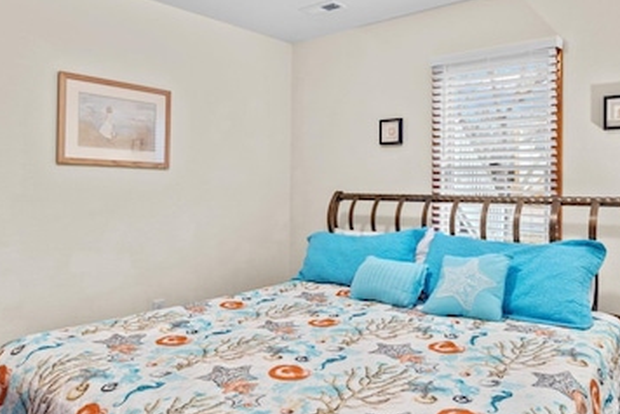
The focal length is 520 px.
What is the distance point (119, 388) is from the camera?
1655 millimetres

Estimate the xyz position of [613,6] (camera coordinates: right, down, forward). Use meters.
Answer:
(1.67, -1.10, 2.64)

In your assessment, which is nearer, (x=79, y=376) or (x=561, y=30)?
(x=79, y=376)

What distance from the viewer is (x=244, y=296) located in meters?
2.97

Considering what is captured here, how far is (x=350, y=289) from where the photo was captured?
116 inches

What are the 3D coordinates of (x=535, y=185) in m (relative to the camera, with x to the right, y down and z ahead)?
(1.34, -0.13, 2.96)

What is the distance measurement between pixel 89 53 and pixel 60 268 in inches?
51.1

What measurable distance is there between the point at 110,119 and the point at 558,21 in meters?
2.78

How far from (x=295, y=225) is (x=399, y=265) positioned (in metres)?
1.74

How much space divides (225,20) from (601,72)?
2.60m

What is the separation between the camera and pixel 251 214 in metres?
4.19

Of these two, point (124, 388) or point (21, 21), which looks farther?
point (21, 21)

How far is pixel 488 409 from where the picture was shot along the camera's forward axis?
56.1 inches

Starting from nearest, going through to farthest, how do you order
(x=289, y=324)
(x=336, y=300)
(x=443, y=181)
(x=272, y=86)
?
(x=289, y=324), (x=336, y=300), (x=443, y=181), (x=272, y=86)

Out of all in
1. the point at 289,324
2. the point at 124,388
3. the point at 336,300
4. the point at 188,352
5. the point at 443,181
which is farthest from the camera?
the point at 443,181

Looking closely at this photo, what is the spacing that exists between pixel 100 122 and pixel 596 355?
2.98 m

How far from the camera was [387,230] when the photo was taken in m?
3.72

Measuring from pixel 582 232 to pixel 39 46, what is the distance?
3241 mm

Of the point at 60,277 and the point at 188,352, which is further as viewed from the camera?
the point at 60,277

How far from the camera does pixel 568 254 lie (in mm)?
2359

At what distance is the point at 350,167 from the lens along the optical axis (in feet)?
13.0

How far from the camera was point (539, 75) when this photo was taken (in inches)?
115

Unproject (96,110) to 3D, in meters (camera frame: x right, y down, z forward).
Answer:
(-1.29, -0.60, 3.33)
